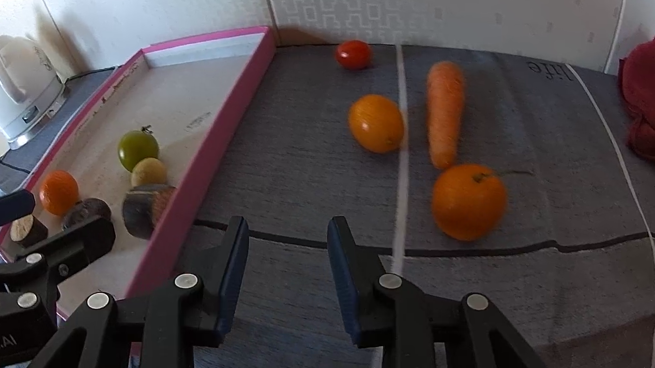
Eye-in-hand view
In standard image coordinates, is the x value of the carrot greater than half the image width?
Yes

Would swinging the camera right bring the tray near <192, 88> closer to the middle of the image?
No

